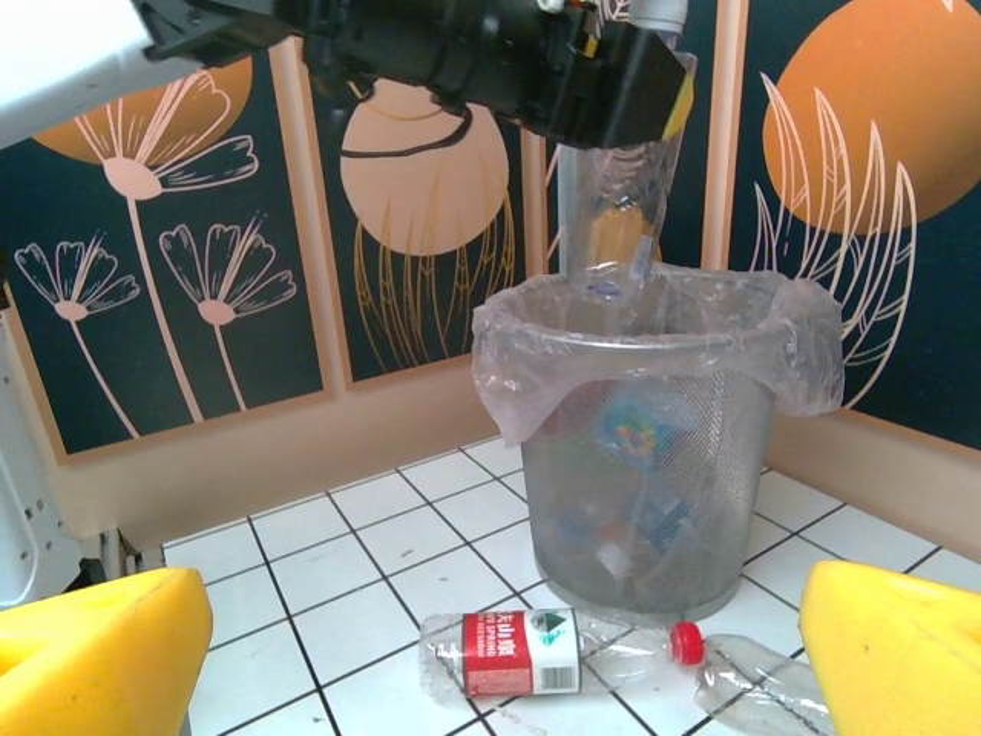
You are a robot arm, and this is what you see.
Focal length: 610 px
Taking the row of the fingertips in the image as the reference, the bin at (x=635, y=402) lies above it.
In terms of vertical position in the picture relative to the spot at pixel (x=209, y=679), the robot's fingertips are further up.
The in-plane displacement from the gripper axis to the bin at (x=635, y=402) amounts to 0.106 m right and 0.151 m down.
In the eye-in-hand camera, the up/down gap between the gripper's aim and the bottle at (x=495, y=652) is 0.323 m down.
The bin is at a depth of 0.457 m.
